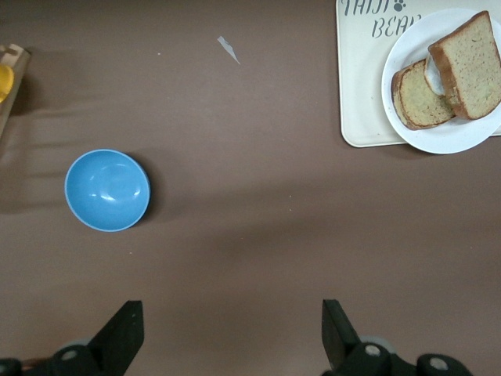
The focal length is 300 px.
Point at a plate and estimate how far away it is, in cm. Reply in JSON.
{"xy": [458, 135], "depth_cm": 51.4}
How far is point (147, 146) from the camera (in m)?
0.53
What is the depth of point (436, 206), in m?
0.55
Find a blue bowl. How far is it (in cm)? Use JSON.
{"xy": [106, 186], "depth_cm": 52.4}
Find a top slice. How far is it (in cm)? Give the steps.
Pixel: (465, 55)
Edge pixels: (457, 29), (488, 112)
Apparent span = sqrt((488 - 457)**2 + (112 - 29)**2) = 89 px
Real span ~ 14.0 cm
Distance from the camera = focal length * real span / apparent span = 300 * 14.0 / 89 = 47.2 cm
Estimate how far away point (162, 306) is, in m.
0.57
